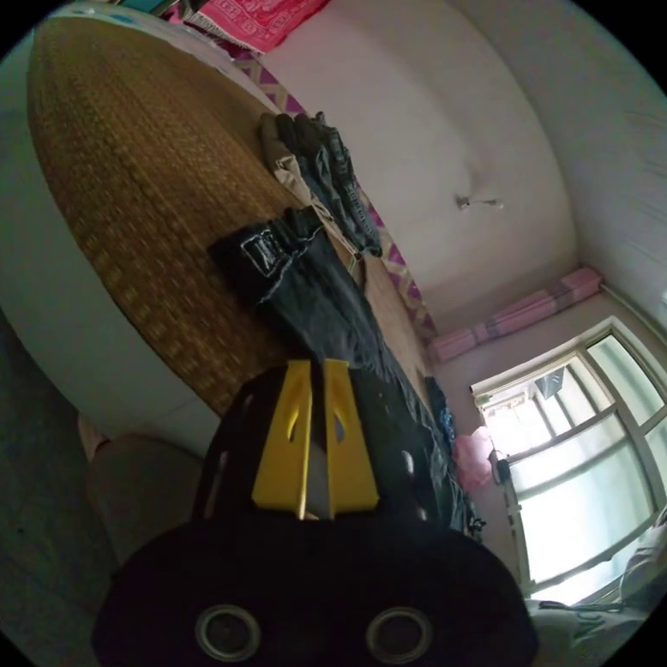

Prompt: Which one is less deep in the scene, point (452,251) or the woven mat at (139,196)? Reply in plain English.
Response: It's the woven mat at (139,196).

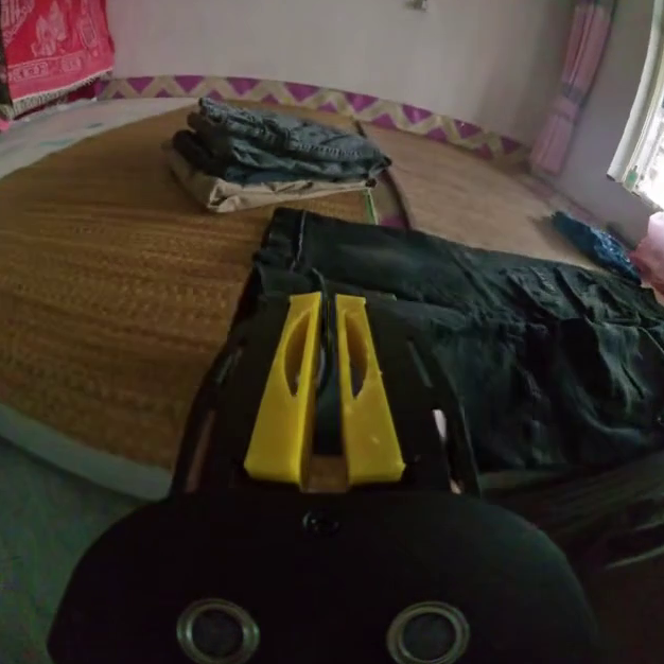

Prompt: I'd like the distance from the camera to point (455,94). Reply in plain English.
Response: The depth is 181 cm.

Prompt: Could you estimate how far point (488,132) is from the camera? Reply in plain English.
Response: Roughly 200 cm from the viewpoint.

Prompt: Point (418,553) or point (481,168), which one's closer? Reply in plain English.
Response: Point (418,553) sits closer.

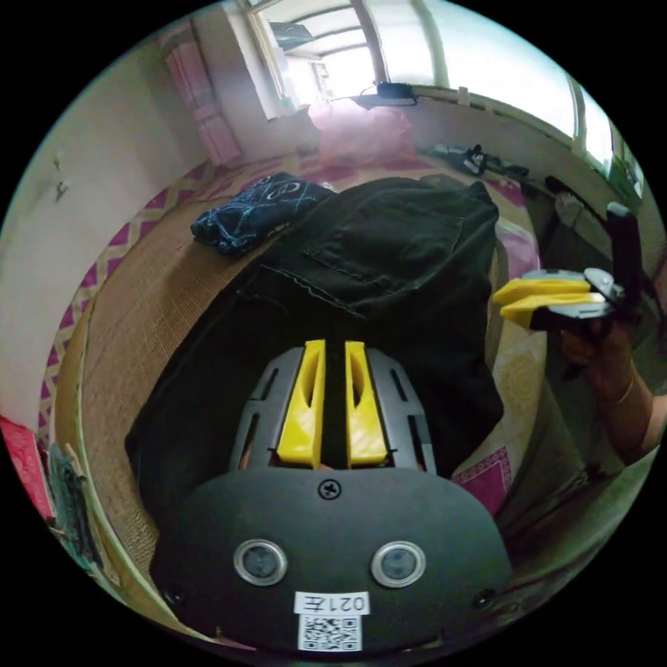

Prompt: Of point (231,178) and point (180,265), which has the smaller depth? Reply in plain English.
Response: Point (180,265) is closer to the camera.

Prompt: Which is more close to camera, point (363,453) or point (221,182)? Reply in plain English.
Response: Point (363,453) is in front.

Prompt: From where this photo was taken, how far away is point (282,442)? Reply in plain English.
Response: It's 6 cm away.

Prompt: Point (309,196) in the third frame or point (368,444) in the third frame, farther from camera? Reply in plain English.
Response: It would be point (309,196) in the third frame.

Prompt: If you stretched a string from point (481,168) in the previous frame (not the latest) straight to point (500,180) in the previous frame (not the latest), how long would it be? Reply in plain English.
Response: roughly 20 cm

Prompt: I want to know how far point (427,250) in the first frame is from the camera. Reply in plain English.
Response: It's about 244 cm away.

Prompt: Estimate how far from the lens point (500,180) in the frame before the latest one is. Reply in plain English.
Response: 143 cm or so.

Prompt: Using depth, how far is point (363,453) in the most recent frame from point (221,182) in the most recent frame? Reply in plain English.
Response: approx 179 cm

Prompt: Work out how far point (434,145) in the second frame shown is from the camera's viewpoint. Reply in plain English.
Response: Roughly 174 cm.

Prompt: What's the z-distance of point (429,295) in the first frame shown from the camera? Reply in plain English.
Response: About 272 cm from the camera.

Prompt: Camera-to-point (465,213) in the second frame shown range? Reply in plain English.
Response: Depth: 84 cm.

